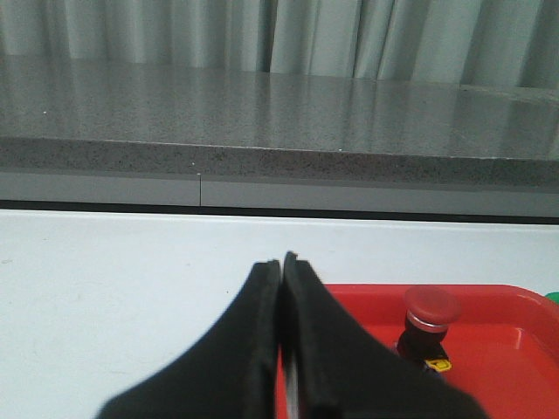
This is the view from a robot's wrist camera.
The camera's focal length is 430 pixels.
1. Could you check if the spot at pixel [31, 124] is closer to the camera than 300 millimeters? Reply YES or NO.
NO
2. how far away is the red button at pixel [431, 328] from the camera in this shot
About 295 millimeters
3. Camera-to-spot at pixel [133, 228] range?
About 525 millimeters
